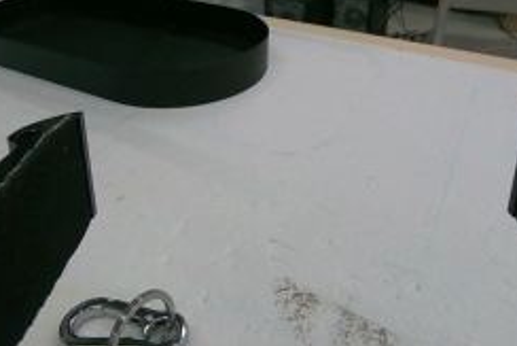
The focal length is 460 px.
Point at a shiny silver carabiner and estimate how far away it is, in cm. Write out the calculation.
Location: (147, 340)
Opposite edges: (62, 340), (186, 322)
Span in the image = √((186 - 62)² + (340 - 322)²) = 125 px
True span ≈ 4.6 cm
Depth = focal length × true span / span in the image = 460 × 4.6 / 125 = 16.9 cm
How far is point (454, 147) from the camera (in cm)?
28.9
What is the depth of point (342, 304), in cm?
18.8
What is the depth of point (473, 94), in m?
0.35
